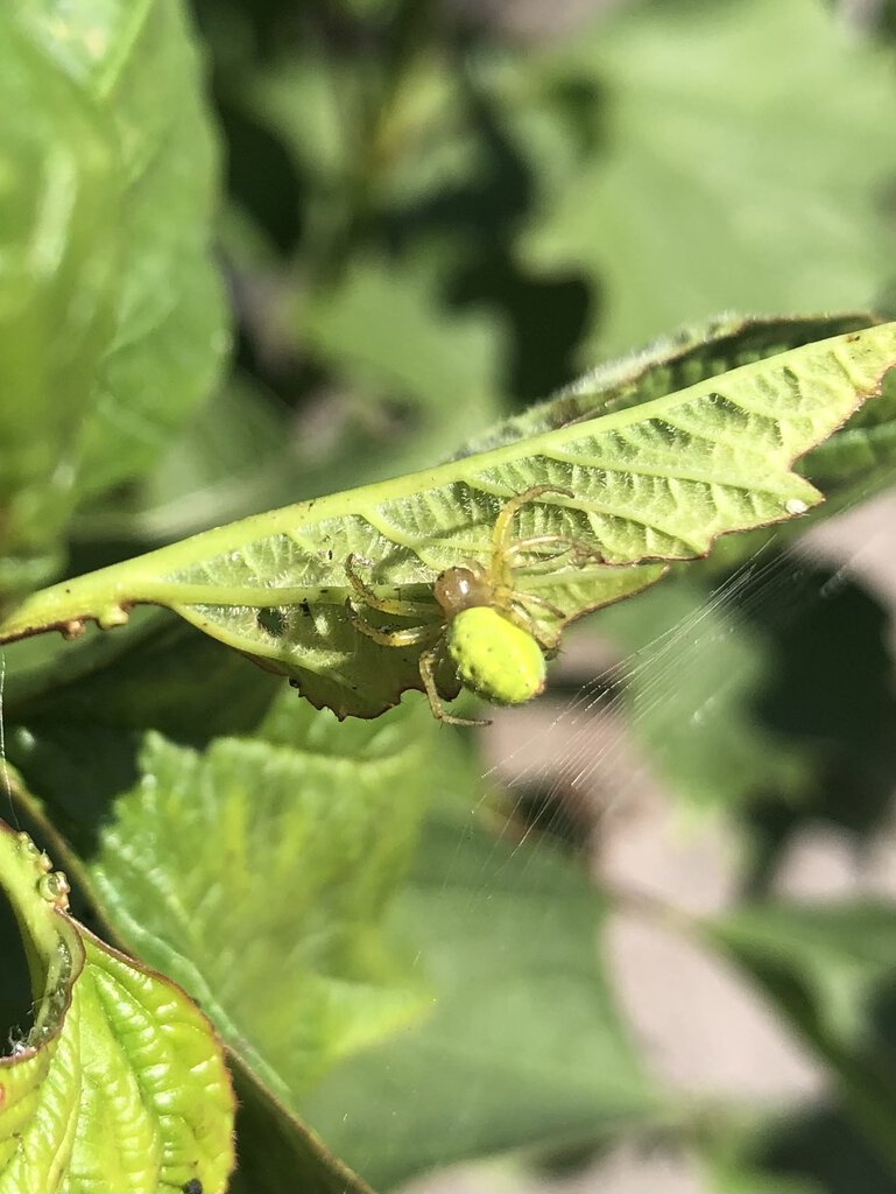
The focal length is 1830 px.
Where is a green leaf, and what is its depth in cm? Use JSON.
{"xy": [275, 885], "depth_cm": 11.0}
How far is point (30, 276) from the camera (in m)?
0.07
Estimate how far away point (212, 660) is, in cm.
10.3
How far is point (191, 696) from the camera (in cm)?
10.5
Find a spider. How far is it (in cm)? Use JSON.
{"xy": [479, 618], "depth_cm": 9.8}
